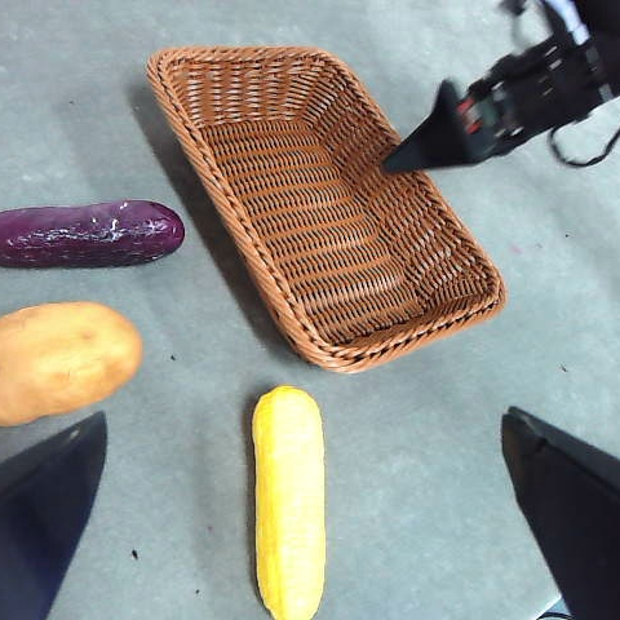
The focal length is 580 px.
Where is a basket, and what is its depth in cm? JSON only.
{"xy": [367, 270], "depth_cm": 49.3}
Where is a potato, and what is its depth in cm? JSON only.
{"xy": [52, 358], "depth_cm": 30.4}
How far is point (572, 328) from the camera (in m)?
0.564
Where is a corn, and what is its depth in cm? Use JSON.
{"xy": [287, 429], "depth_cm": 34.8}
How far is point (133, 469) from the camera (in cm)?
34.3
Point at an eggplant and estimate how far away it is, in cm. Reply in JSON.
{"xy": [120, 233], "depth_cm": 38.6}
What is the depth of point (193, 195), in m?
0.474
